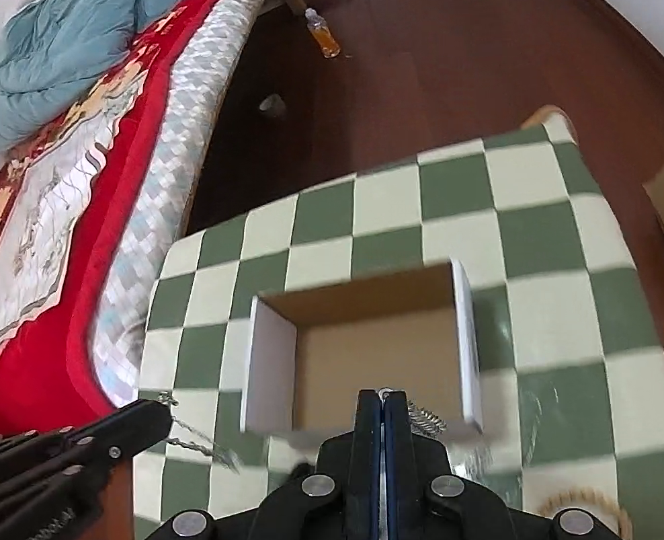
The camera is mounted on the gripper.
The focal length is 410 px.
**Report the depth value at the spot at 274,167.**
About 130.0 centimetres.

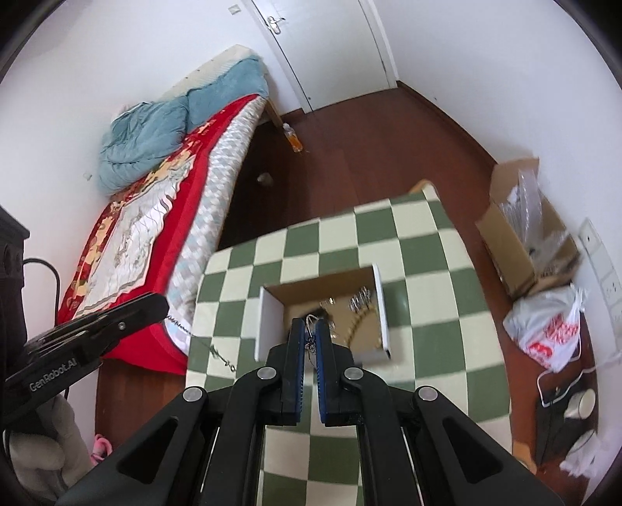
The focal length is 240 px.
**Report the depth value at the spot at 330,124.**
About 163.9 centimetres.

